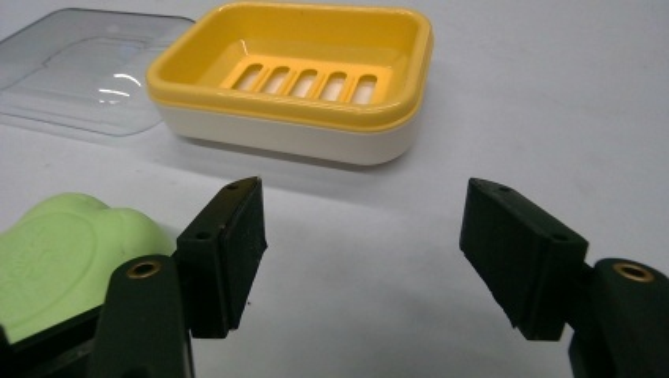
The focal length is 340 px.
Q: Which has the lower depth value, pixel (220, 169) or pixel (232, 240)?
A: pixel (232, 240)
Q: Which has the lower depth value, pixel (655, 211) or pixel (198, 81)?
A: pixel (655, 211)
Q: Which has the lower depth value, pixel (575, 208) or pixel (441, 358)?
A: pixel (441, 358)
